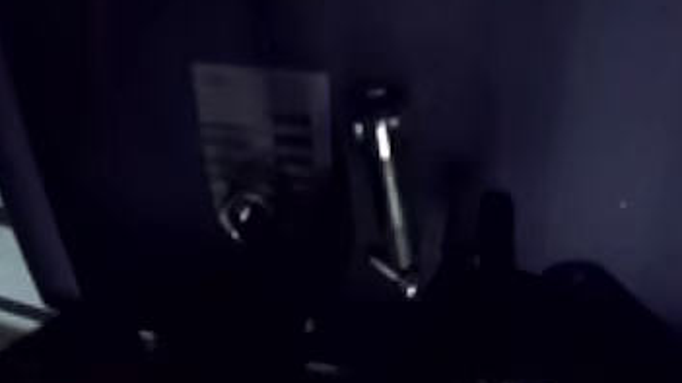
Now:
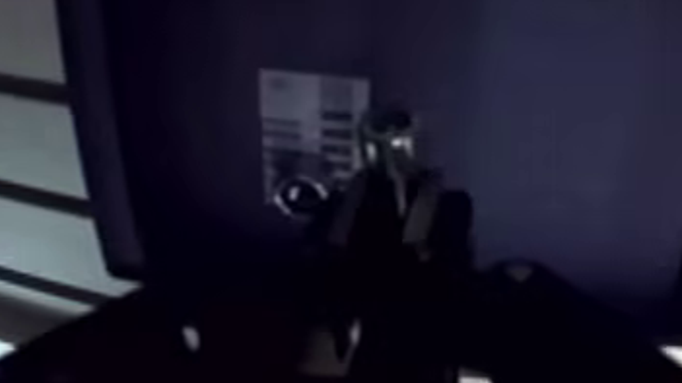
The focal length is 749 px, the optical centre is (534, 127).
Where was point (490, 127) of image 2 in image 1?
[485, 130]
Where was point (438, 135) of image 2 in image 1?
[425, 134]
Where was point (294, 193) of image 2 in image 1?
[244, 213]
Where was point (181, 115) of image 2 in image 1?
[111, 119]
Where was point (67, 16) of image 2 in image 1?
out of view
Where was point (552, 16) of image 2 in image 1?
out of view
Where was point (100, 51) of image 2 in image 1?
out of view
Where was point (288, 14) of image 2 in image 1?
out of view
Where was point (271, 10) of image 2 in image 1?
out of view
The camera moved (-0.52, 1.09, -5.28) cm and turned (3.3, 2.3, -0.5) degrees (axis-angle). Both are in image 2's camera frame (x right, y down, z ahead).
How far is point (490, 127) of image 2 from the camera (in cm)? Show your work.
Same point in image 1: (485, 130)
Lens distortion: small
With the camera's turn undone = (485, 130) rotated by (-3.3, -2.3, 0.5) degrees = (454, 173)
Shift in y = 173 - 127 = 46 px
Pixels from centre = 173 - 127 = 46 px
Depth = (focal length * move down - pixels from centre * move ahead) / shift = (749 * 1.09 - 46 * (-5.28)) / 46 = (816.41 - (-242.88)) / 46 = 1059.29 / 46 = 23.0 cm
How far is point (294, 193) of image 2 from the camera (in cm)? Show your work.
Same point in image 1: (244, 213)
Lens distortion: too large to triangulate
Depth by eye: about 23.2 cm
